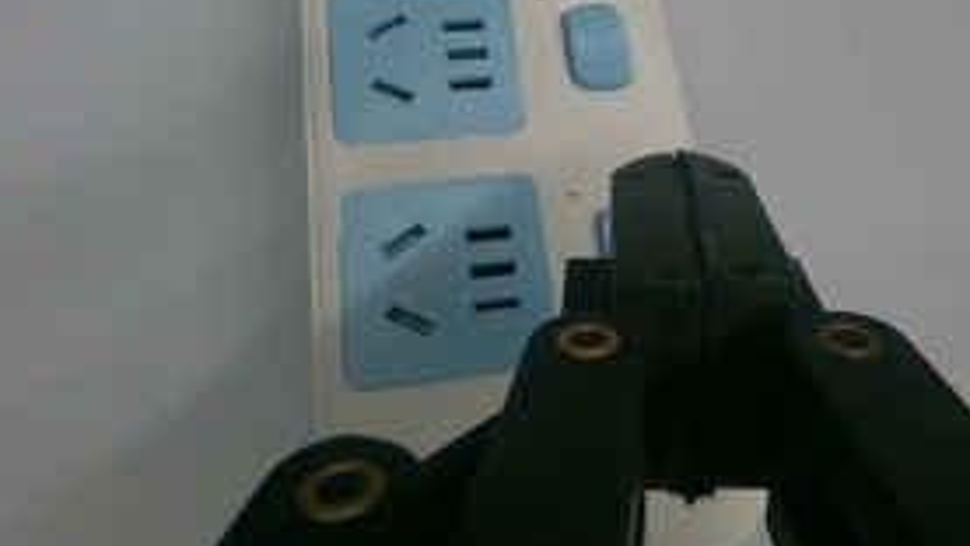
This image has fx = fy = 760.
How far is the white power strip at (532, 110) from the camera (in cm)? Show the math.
Physical span ≈ 6.9 cm
Edge pixels: (306, 117), (680, 107)
Apparent span = √((680 − 306)² + (117 − 107)²) = 374 px
Distance = focal length × physical span / apparent span = 760 × 6.9 / 374 = 14.0 cm
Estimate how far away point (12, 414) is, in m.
0.133
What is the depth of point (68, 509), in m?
0.129
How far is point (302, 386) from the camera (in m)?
0.143
